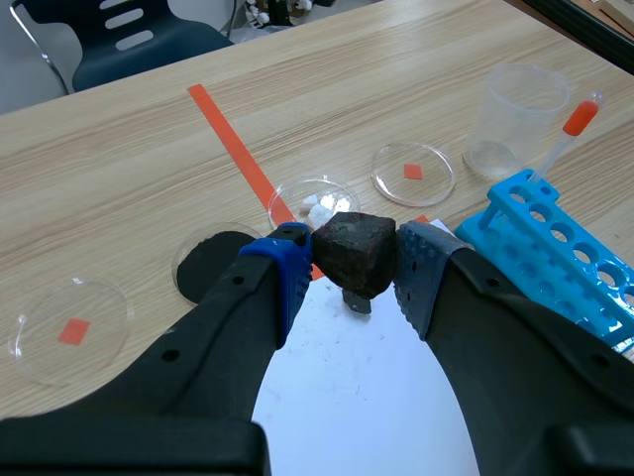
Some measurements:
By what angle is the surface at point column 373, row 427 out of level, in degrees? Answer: 0
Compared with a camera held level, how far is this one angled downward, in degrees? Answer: 56
